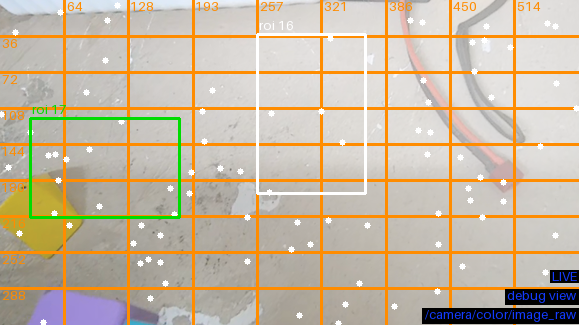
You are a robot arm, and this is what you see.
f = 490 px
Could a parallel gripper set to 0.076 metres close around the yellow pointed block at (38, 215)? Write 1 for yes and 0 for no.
1

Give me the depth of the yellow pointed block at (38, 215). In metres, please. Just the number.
0.302

